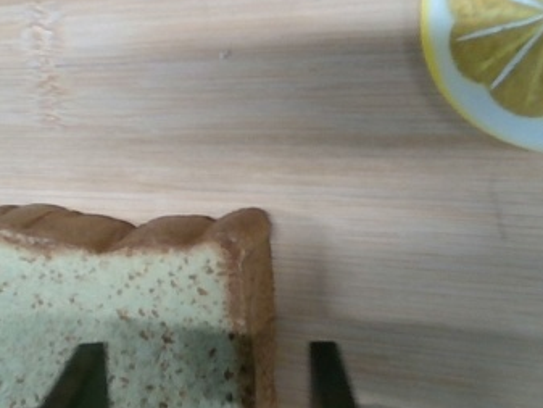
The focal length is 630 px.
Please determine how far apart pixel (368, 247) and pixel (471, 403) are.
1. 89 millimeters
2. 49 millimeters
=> 2
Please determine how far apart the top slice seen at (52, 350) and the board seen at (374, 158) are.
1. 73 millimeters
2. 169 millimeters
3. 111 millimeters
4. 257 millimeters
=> 3
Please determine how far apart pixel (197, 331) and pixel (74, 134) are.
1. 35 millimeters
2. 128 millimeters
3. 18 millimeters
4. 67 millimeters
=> 4
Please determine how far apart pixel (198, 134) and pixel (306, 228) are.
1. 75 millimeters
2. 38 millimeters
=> 2
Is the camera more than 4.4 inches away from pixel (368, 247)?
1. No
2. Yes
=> 2
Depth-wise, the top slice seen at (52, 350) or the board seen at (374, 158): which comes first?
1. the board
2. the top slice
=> 1
